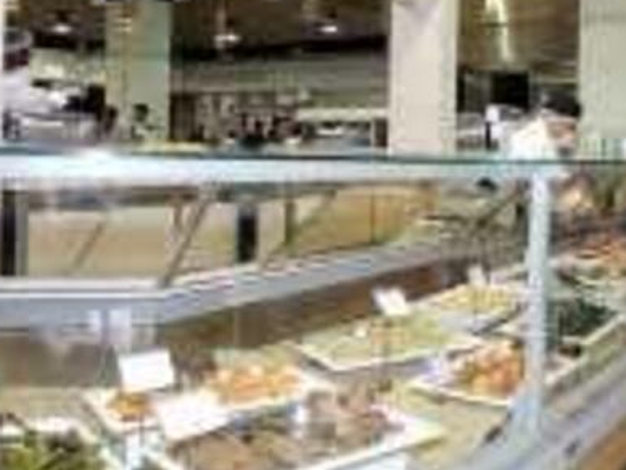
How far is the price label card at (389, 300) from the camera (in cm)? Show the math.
Opposite edges: (373, 302), (410, 302)
True size: about 11.8 cm
Size in pixels = 410 - 373 = 37 px
Focal length: about 1060 px
Distance = focal length * true size / size in pixels = 1060 * 11.8 / 37 = 338.1 cm
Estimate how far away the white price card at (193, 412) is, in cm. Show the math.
Opposite edges: (161, 430), (229, 408)
True size: about 15.8 cm
Size in pixels = sqrt((229 - 161)^2 + (430 - 408)^2) = 71 px
Distance = focal length * true size / size in pixels = 1060 * 15.8 / 71 = 235.9 cm
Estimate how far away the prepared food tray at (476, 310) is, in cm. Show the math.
Opposite edges: (415, 306), (521, 304)
True size: about 33.9 cm
Size in pixels = sqrt((521 - 415)^2 + (306 - 304)^2) = 106 px
Distance = focal length * true size / size in pixels = 1060 * 33.9 / 106 = 339.0 cm
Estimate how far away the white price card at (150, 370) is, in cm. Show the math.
Opposite edges: (116, 370), (176, 370)
True size: about 12.8 cm
Size in pixels = 176 - 116 = 60 px
Distance = focal length * true size / size in pixels = 1060 * 12.8 / 60 = 226.1 cm
